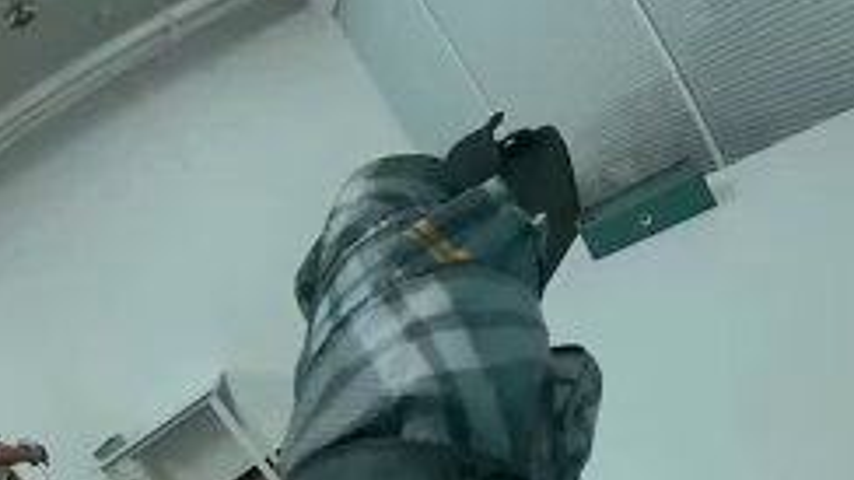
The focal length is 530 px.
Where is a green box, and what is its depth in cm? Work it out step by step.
Location: (670, 197)
Opposite edges: (586, 236), (704, 182)
Size in pixels = √((704 − 586)² + (236 − 182)²) = 130 px
True size ≈ 22.2 cm
Depth = focal length × true size ÷ size in pixels = 530 × 22.2 ÷ 130 = 90.5 cm
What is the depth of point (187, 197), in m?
3.10
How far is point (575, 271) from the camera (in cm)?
95.9
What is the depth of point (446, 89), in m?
2.64
